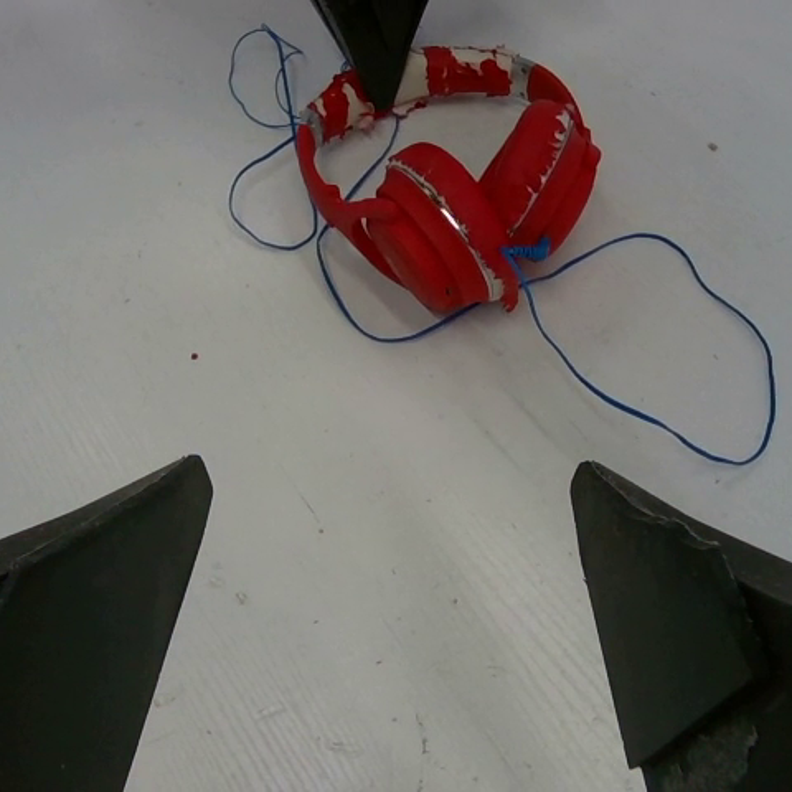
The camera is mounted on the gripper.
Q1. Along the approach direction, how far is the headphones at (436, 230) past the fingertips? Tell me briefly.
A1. The axial distance from the jaws to the headphones at (436, 230) is 0.167 meters.

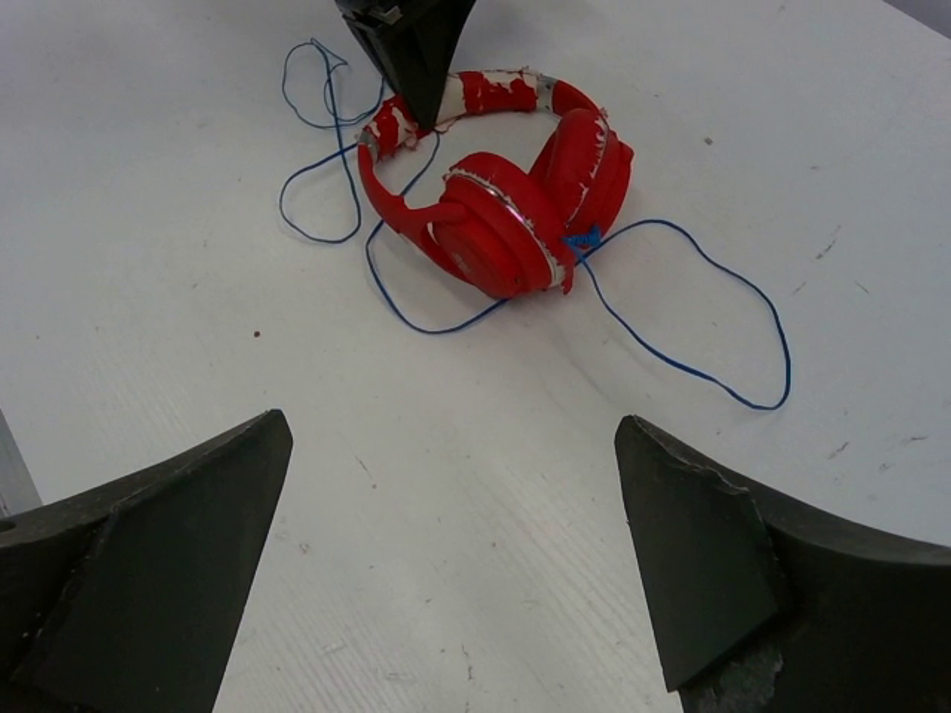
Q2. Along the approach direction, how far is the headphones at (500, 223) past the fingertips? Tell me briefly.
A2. The axial distance from the jaws to the headphones at (500, 223) is 0.169 meters.

